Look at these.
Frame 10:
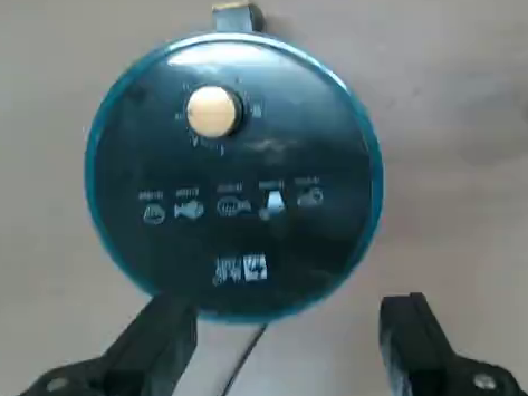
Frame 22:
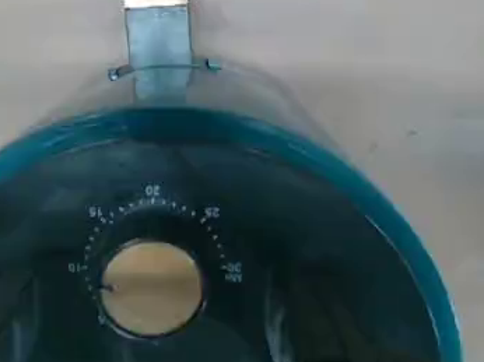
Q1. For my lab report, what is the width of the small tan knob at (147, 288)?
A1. Edge to edge, the small tan knob at (147, 288) spans 1.2 in.

